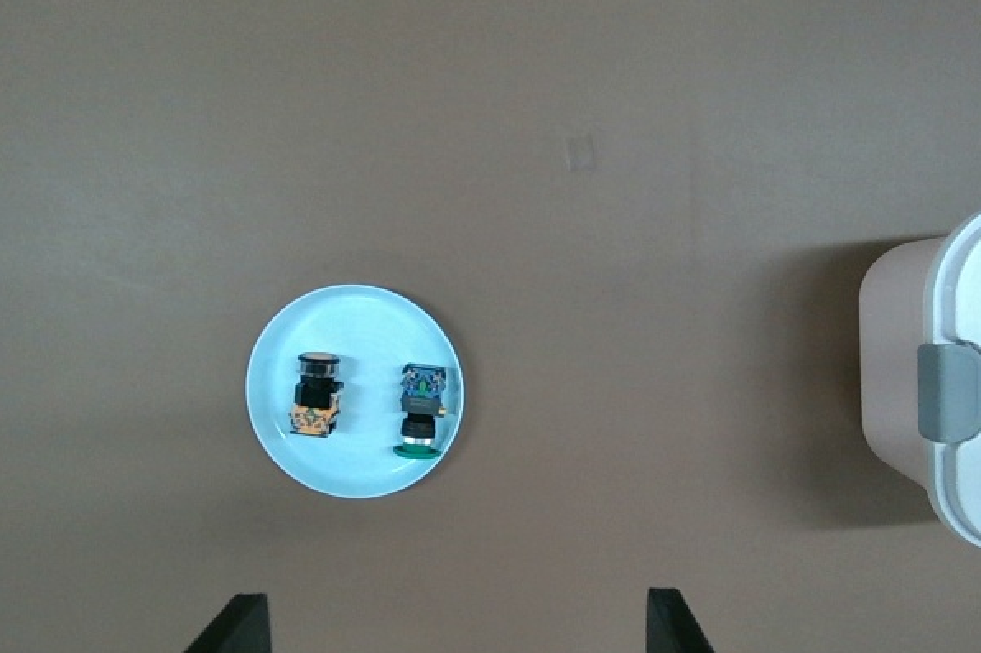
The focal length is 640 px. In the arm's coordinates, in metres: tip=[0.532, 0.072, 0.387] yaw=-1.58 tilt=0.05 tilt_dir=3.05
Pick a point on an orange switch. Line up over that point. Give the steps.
Orange switch: pixel (313, 405)
Spot straight below the gripper: (492, 370)
Gap right in the picture ≈ -0.148 m
Gap up in the picture ≈ -0.021 m
Picture right, in the arm's axes = (cos(yaw), sin(yaw)) = (cos(-1.58), sin(-1.58)) = (-0.009, -1.000)
Picture up, in the arm's axes = (-sin(yaw), cos(yaw)) = (1.000, -0.009)
Move = gap right × picture right + gap up × picture up = -0.148 × (-0.009, -1.000) + (-0.021) × (1.000, -0.009) = (-0.020, 0.148) m
Target = tip + move = (0.532, 0.072) + (-0.020, 0.148) = (0.512, 0.220) m
Distance to move = √((-0.020)² + 0.148²) = 0.149 m
Lined up before the move (within 0.02 m)? 0.149 ≥ 0.02, so no
